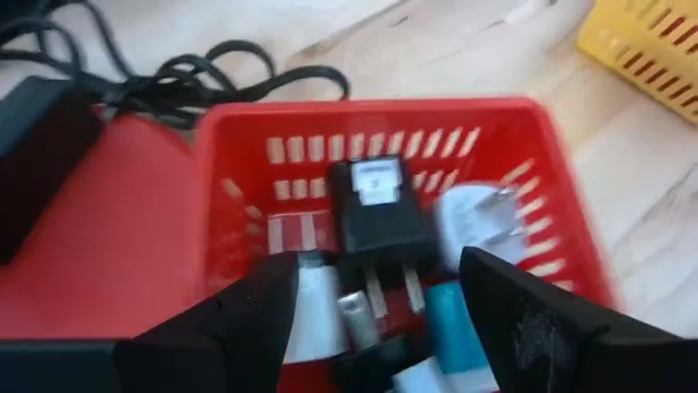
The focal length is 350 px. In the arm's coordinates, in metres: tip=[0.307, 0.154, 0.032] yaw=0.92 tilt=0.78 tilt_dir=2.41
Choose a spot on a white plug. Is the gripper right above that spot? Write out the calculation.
White plug: at (473, 223)
Where the gripper would land: (383, 262)
Offset right in the image: about 0.031 m
Offset up in the image: about 0.014 m
Image right, in the arm's axes = (cos(yaw), sin(yaw)) = (cos(0.92), sin(0.92)) = (0.606, 0.796)
Image up, in the arm's axes = (-sin(yaw), cos(yaw)) = (-0.796, 0.606)
Move = offset right * image right + offset up * image up = 0.031 * (0.606, 0.796) + 0.014 * (-0.796, 0.606) = (0.008, 0.033) m
New position = tip + move = (0.307, 0.154) + (0.008, 0.033) = (0.315, 0.187) m
Distance to move = sqrt(0.008^2 + 0.033^2) = 0.034 m
Lined up (within 0.02 m)? 0.034 >= 0.02, so no
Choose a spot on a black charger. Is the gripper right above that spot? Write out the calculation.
Black charger: at (380, 213)
Where the gripper would land: (383, 262)
Offset right in the image: about -0.001 m
Offset up in the image: about 0.014 m
Image right, in the arm's axes = (cos(yaw), sin(yaw)) = (cos(0.92), sin(0.92)) = (0.606, 0.796)
Image up, in the arm's axes = (-sin(yaw), cos(yaw)) = (-0.796, 0.606)
Move = offset right * image right + offset up * image up = -0.001 * (0.606, 0.796) + 0.014 * (-0.796, 0.606) = (-0.012, 0.008) m
New position = tip + move = (0.307, 0.154) + (-0.012, 0.008) = (0.295, 0.162) m
Distance to move = sqrt((-0.012)^2 + 0.008^2) = 0.014 m
Lined up (within 0.02 m)? 0.014 < 0.02, so yes
